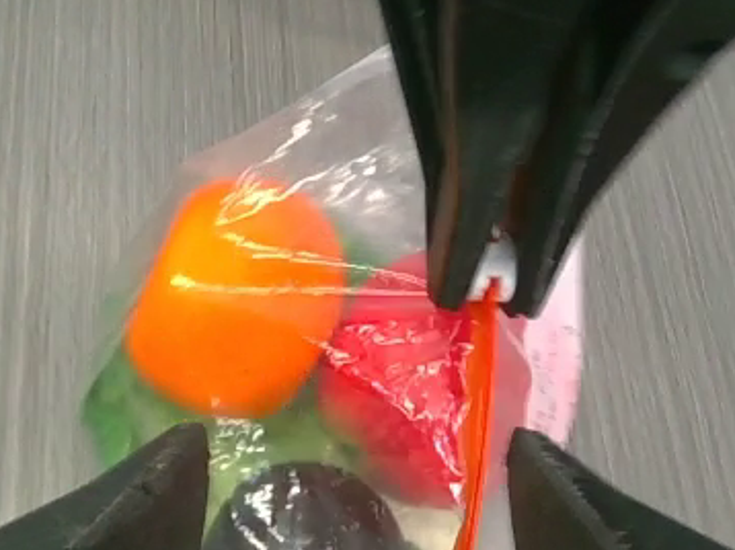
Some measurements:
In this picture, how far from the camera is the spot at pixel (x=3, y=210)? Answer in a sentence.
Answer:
The spot at pixel (x=3, y=210) appears at a camera distance of 38.8cm.
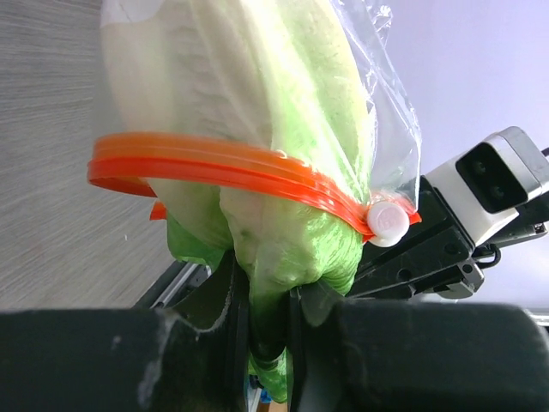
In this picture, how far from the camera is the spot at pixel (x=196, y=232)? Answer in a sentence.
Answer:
The spot at pixel (x=196, y=232) appears at a camera distance of 10.1cm.
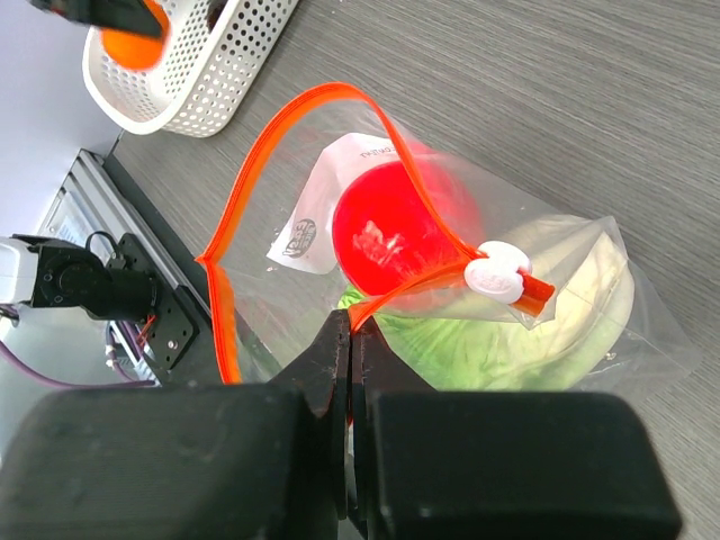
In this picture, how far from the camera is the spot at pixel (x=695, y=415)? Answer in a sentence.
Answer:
The spot at pixel (x=695, y=415) appears at a camera distance of 27.2cm.
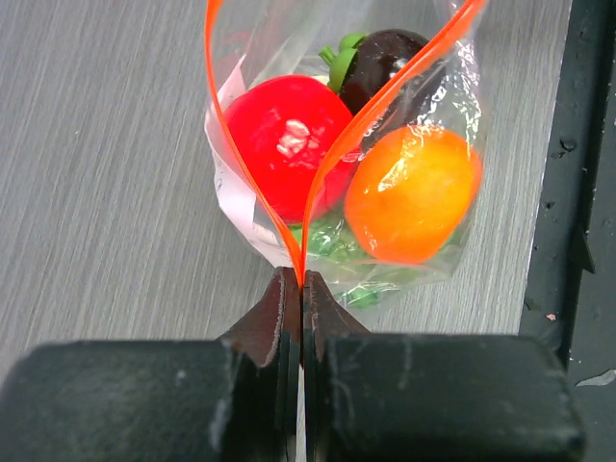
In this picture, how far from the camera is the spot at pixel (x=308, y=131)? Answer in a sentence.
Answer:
The spot at pixel (x=308, y=131) appears at a camera distance of 18.7cm.
